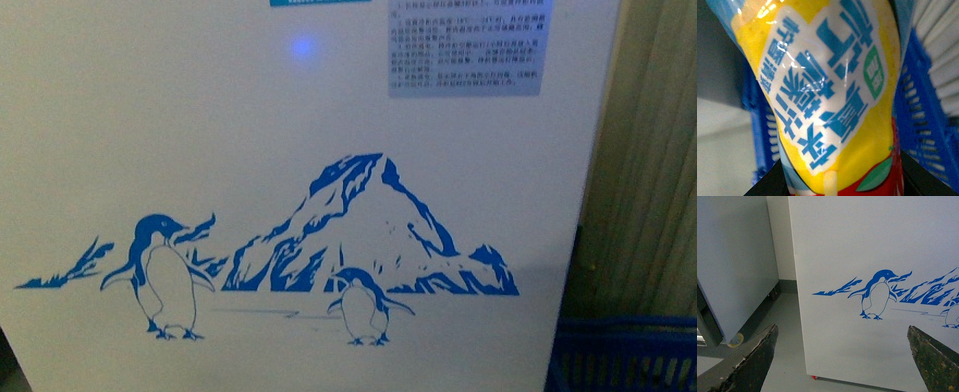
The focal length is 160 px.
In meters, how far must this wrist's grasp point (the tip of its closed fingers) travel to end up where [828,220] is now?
0.258

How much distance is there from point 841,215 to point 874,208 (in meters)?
0.057

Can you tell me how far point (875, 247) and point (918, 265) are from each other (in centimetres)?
9.2

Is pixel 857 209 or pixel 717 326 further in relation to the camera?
pixel 717 326

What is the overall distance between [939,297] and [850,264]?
19.8cm

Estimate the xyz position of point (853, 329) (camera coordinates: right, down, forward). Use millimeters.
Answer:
(67, 85, 418)

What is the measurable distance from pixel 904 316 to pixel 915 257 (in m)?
0.136

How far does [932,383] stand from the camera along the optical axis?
0.262 ft

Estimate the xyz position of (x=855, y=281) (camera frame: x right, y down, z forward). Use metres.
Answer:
(0.060, -0.032, 0.351)

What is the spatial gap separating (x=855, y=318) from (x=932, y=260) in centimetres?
20.2

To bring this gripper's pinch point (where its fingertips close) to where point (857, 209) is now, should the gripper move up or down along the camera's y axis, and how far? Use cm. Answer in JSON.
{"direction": "up", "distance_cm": 17.5}

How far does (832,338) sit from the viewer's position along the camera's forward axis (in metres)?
0.452

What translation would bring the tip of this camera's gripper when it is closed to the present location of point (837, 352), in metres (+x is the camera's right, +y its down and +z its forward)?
(0.018, 0.143, 0.377)

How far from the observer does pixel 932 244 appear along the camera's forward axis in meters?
0.293

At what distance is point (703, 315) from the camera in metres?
0.524

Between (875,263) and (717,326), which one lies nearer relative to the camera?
(875,263)

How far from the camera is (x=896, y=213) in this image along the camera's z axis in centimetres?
28.0

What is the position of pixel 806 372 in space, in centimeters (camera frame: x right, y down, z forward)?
(-7.4, 27.1, 57.5)

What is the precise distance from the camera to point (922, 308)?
35.4 cm

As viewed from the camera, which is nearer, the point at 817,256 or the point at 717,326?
the point at 817,256

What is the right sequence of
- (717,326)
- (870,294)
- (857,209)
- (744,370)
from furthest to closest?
(717,326)
(870,294)
(857,209)
(744,370)

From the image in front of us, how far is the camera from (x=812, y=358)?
0.521m

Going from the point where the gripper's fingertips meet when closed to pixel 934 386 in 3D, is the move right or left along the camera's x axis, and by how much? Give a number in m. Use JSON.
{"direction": "right", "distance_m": 0.043}

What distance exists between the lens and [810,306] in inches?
16.07

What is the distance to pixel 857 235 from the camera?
30.6cm

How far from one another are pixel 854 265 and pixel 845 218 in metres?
0.089

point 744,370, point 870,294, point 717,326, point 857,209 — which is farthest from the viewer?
point 717,326
